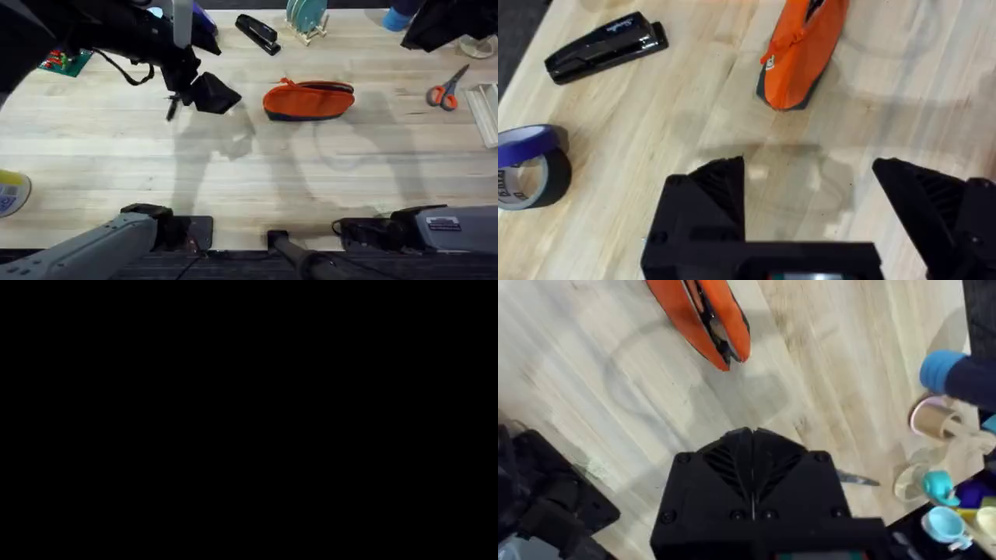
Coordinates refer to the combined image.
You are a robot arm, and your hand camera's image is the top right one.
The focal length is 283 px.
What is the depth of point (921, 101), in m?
0.410
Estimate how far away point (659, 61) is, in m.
0.438
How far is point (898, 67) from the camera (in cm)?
41.7
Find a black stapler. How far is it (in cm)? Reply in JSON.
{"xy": [607, 47], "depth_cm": 39.9}
